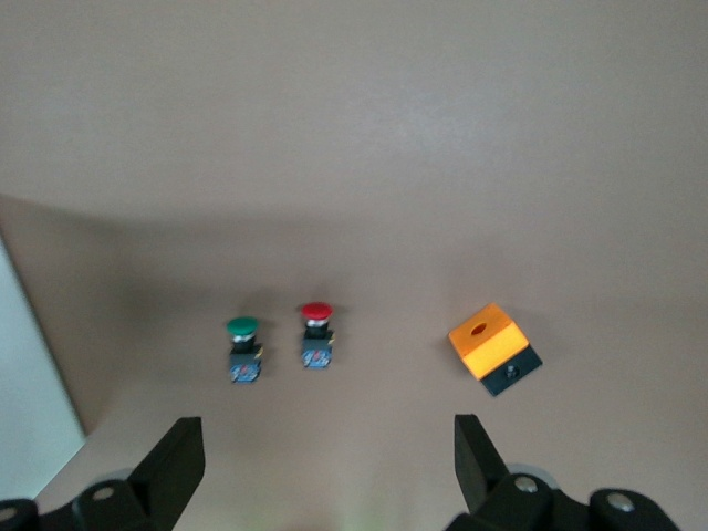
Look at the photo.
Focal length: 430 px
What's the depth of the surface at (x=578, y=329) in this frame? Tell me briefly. Its depth is about 559 mm.
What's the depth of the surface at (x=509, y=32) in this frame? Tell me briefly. Its depth is about 471 mm.
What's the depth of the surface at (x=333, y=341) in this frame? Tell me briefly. Its depth is about 560 mm.
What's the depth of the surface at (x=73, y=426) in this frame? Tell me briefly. Its depth is about 563 mm.
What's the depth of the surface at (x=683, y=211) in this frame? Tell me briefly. Its depth is about 522 mm.
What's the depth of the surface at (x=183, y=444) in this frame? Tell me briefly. Its depth is about 136 mm.
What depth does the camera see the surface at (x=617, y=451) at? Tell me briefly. Somewhere near 607 mm.
